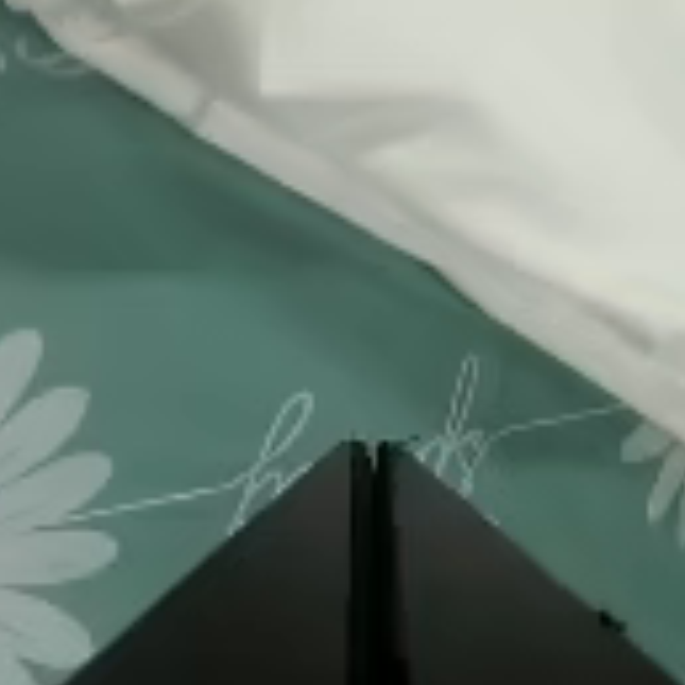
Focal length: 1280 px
The extra depth of the spot at <549, 331> over the spot at <209, 193> is 2.4 in.
The extra depth of the spot at <496, 257> over the spot at <114, 82> is 2.0 in.
Relative to the camera, the spot at <501, 45> sits at a depth of 13.6 in.
The depth of the spot at <66, 34> is 12.1 in.
